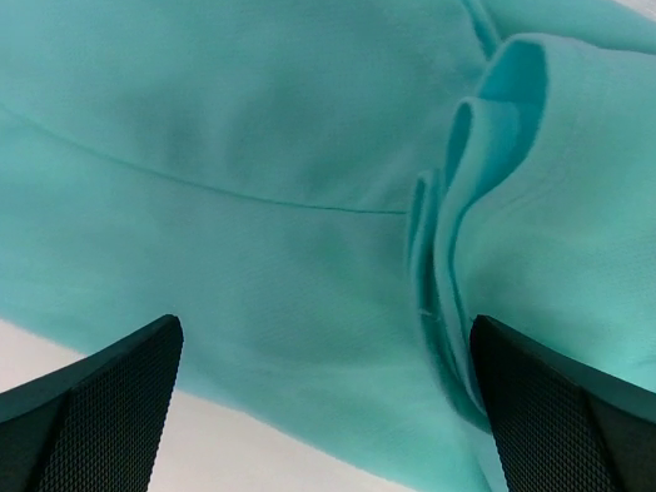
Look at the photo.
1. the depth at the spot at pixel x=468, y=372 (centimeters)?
Depth: 14.5 centimeters.
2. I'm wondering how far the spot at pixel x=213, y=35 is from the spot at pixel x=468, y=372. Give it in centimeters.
12.8 centimeters or so.
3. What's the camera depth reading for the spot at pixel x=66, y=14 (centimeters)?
Estimated at 16.0 centimeters.
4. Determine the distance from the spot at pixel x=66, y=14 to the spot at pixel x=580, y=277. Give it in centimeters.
That's roughly 17.9 centimeters.
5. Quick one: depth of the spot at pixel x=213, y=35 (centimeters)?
15.3 centimeters from the camera.
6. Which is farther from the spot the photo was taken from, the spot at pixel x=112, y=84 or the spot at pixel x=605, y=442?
The spot at pixel x=112, y=84 is the farther one.
